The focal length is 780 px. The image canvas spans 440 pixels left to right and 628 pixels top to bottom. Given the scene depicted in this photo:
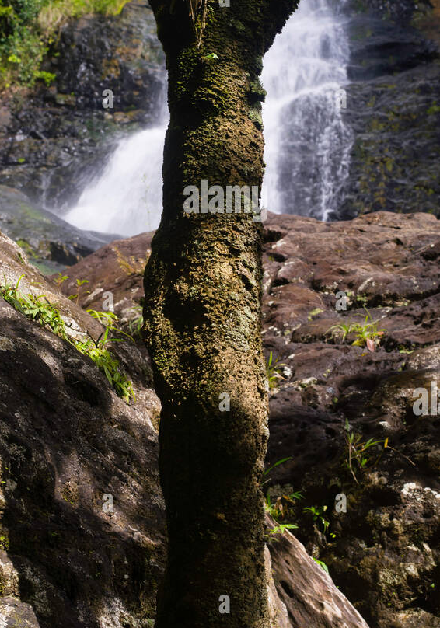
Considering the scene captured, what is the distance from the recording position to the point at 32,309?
4.34 m

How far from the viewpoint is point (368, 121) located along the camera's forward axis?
11910 mm

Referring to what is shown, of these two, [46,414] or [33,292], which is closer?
[46,414]

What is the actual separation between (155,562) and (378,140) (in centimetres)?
963

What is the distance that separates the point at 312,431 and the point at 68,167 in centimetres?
919

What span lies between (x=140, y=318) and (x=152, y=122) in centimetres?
845

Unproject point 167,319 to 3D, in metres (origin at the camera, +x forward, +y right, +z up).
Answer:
(2.47, -0.17, -0.02)

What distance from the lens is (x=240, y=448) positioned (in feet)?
7.44

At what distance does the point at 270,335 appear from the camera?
5.44 meters

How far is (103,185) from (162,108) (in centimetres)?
218

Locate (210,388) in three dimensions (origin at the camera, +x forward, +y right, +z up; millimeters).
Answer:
(2285, -28, -212)

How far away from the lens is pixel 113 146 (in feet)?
41.3

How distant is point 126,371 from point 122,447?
0.87 meters

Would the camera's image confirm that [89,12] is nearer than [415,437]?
No

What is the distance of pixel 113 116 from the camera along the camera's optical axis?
43.4ft

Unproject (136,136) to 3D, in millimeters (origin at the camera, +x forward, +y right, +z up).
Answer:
(12670, -1387, 2941)

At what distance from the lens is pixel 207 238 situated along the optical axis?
2424 millimetres

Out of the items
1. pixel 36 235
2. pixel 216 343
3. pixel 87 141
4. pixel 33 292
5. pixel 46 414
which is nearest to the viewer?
pixel 216 343

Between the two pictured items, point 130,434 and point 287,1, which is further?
point 130,434

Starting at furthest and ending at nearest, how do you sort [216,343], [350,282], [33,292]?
1. [350,282]
2. [33,292]
3. [216,343]

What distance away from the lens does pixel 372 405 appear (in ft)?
14.0

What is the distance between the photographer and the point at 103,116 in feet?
43.4

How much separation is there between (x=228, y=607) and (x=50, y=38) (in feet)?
43.5
